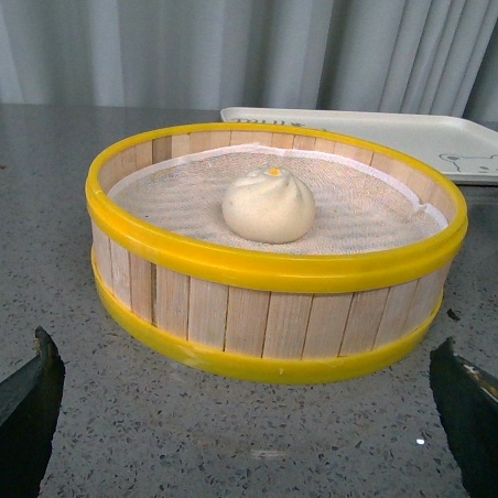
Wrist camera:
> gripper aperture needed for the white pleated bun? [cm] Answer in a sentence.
The real width of the white pleated bun is roughly 5.6 centimetres.
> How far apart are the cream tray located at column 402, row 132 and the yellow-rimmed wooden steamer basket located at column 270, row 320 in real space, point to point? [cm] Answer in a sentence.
The straight-line distance between the cream tray and the yellow-rimmed wooden steamer basket is 58.2 centimetres.
